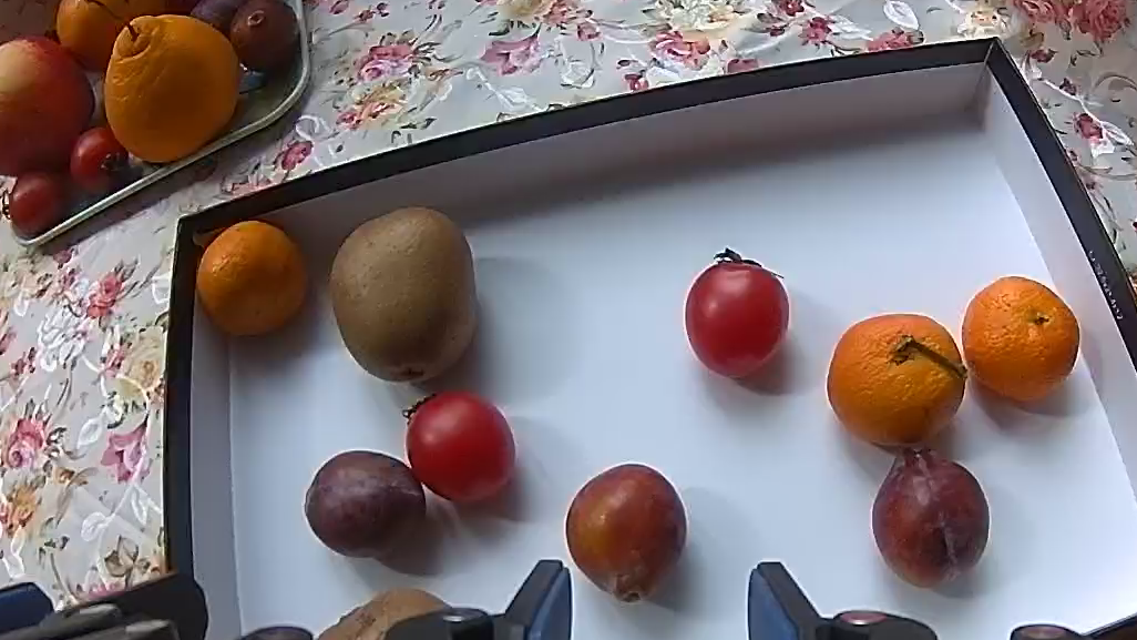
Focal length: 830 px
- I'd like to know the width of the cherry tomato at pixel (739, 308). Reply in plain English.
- The cherry tomato at pixel (739, 308) is roughly 3.4 cm across.
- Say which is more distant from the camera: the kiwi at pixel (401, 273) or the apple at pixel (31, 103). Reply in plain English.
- Comparing how far the kiwi at pixel (401, 273) and the apple at pixel (31, 103) are from the camera, the farther is the apple.
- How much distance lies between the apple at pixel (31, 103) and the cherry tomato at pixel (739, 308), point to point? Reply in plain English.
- In the real scene, the apple at pixel (31, 103) and the cherry tomato at pixel (739, 308) are separated by 35.5 cm, point to point.
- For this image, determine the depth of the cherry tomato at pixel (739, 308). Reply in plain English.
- From the lens, the cherry tomato at pixel (739, 308) is about 26.0 cm away.
